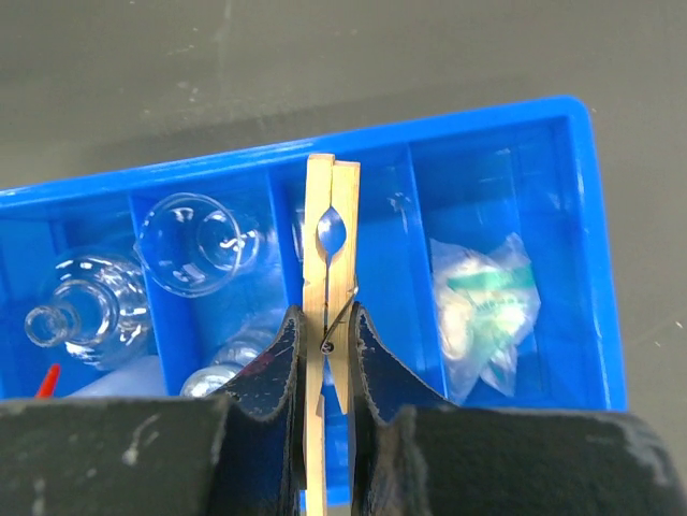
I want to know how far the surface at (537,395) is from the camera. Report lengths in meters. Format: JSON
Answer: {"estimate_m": 0.301}
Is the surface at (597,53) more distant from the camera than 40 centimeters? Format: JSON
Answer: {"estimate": false}
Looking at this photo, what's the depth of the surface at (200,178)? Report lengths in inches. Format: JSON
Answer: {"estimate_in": 8.7}
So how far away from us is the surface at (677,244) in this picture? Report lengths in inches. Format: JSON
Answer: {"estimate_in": 12.0}
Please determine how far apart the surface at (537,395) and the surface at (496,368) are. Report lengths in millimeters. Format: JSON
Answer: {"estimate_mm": 53}
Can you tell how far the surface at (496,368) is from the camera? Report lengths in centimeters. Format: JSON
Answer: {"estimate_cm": 27.6}
